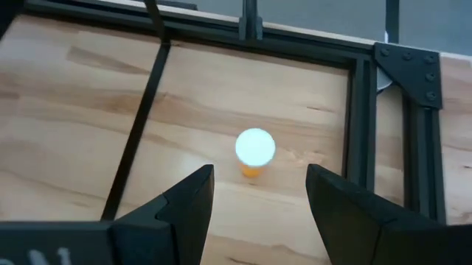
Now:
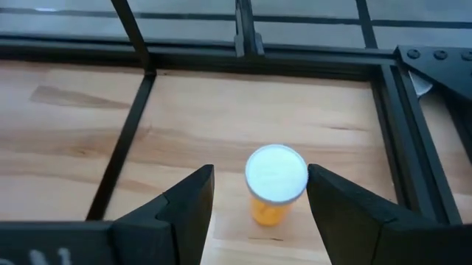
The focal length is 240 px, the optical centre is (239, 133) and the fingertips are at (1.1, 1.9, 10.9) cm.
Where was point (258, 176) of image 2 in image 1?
[244, 149]
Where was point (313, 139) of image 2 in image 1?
[292, 115]
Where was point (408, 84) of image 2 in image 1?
[374, 78]
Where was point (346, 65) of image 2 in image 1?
[329, 55]
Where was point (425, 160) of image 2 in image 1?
[367, 142]
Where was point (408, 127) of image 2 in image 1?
[363, 115]
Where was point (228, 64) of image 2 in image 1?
[231, 42]
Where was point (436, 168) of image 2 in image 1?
[371, 149]
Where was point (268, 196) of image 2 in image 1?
[249, 162]
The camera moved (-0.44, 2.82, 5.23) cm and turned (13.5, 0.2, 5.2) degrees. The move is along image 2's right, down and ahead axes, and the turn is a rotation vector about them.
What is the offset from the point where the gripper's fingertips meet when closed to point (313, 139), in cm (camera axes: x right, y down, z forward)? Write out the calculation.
In image 1: (292, 115)
Lens distortion: small
With the camera's turn undone = (292, 115) rotated by (-13.5, -0.2, -5.2) degrees = (292, 167)
Parallax in y = 167 - 139 = 28 px
Pixels from centre = 167 - 133 = 34 px
Depth = (focal length * move down - pixels from centre * move ahead) / parallax = (240 * 2.82 - 34 * 5.23) / 28 = (676.8 - 177.82) / 28 = 498.98 / 28 = 17.8 cm
Right of the camera = (x - centre x) * depth / focal length = (313 - 239) * 17.8 / 240 = 5.5 cm
Down from the camera = (y - centre y) * depth / focal length = (139 - 133) * 17.8 / 240 = 0.4 cm
Offset = (right, down, depth) - fingertips = (5.5, 0.4, 17.8) - (1.1, 1.9, 10.9) = (4.4, -1.5, 6.9) cm
Between the fingers? no
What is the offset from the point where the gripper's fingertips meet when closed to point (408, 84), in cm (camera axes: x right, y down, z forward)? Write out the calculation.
In image 1: (374, 78)
Lens distortion: small
With the camera's turn undone = (374, 78) rotated by (-13.5, -0.2, -5.2) degrees = (366, 124)
Parallax in x = 366 - 408 = -42 px
Pixels from centre = 366 - 239 = 127 px
Depth = (focal length * move right - pixels from centre * move ahead) / parallax = (240 * (-0.44) - 127 * 5.23) / (-42) = (-105.6 - 664.21) / (-42) = -769.81 / (-42) = 18.3 cm
Right of the camera: about 13.1 cm
Down from the camera: about -3.8 cm
Offset = (right, down, depth) - fingertips = (13.1, -3.8, 18.3) - (1.1, 1.9, 10.9) = (12.0, -5.7, 7.4) cm
Between the fingers? no
